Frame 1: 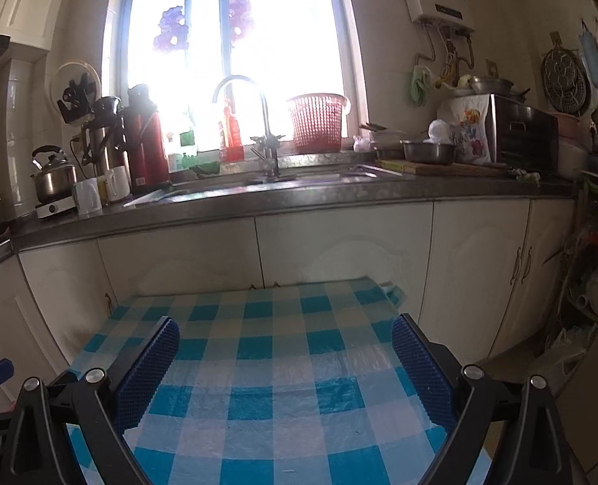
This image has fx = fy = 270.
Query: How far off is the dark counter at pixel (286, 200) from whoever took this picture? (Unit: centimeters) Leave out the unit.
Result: 50.7
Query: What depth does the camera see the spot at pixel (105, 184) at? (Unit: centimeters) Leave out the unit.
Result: 65.4
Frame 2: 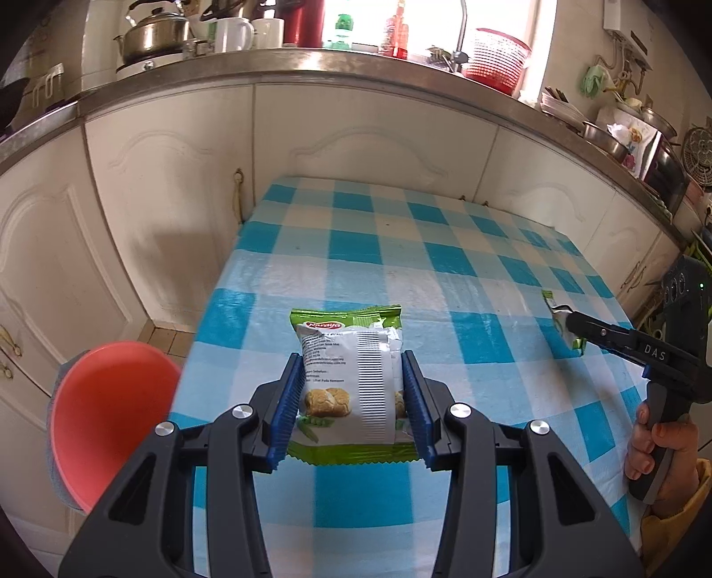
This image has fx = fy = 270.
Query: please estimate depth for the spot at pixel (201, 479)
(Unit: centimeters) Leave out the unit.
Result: 10.9
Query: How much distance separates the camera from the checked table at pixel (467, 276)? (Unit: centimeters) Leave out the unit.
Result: 28.5
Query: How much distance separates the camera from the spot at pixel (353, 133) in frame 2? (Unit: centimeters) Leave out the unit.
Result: 38.0
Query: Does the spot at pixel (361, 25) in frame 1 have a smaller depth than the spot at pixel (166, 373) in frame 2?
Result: no
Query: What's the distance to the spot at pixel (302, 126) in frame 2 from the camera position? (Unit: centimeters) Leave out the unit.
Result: 36.9
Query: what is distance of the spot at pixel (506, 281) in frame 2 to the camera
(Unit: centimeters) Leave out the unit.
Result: 29.1
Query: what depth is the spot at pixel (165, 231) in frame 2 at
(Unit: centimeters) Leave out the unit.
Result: 48.9
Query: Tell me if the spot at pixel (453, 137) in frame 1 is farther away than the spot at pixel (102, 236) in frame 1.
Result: yes
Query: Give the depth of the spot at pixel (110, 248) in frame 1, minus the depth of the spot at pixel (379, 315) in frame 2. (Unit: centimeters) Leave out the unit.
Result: 38.6
